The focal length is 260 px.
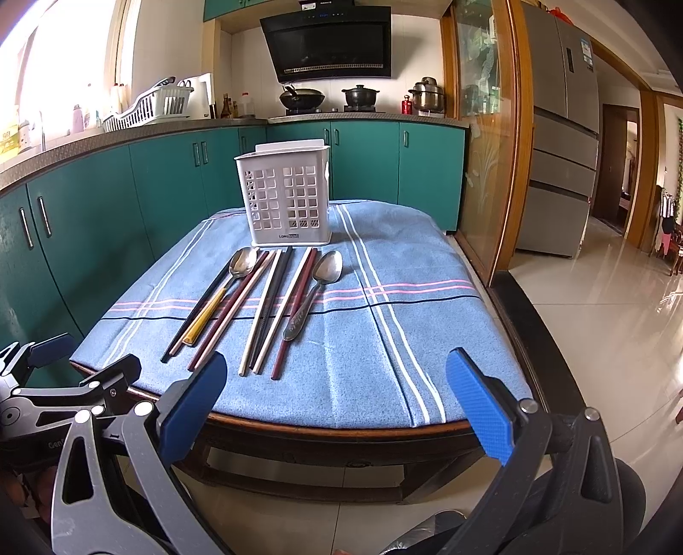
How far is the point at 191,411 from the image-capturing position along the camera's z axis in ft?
0.234

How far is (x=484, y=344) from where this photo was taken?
22.9 centimetres

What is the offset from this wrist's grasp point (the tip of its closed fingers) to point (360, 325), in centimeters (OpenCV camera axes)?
(2.1, 1.3, 13.5)

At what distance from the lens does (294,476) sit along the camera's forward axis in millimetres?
505

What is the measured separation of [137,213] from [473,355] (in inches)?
34.87

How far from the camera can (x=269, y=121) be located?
141.2 cm

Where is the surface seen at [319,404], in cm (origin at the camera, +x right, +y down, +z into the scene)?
(-1.4, 9.6, 18.3)

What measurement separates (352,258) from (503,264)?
128.4 cm

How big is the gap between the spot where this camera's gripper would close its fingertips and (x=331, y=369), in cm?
9.9

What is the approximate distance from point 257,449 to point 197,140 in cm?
108.3

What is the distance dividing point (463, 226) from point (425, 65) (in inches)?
52.49

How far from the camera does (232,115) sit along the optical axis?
5.011ft

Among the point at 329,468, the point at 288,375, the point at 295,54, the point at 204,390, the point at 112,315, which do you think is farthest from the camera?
the point at 295,54

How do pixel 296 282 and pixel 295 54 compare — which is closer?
pixel 296 282

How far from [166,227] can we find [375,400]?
89.5 cm

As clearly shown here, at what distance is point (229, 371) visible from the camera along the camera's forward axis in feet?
0.699

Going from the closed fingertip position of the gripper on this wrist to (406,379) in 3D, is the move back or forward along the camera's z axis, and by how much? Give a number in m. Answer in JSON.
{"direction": "forward", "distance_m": 0.071}

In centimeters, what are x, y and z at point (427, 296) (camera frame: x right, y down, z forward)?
(10.8, 2.3, 30.3)

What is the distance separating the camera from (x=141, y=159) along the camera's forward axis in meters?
0.585

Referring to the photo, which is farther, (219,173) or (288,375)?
(219,173)

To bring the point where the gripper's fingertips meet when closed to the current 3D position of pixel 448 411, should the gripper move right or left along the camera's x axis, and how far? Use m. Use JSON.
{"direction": "right", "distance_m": 0.082}

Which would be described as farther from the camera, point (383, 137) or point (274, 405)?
point (383, 137)

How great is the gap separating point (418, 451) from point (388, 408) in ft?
0.156

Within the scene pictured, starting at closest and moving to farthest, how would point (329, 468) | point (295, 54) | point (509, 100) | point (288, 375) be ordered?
1. point (288, 375)
2. point (329, 468)
3. point (509, 100)
4. point (295, 54)

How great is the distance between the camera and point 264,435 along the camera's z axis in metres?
0.172

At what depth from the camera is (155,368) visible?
0.204m

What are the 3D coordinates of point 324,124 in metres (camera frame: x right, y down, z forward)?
(-0.081, -0.934, 1.412)
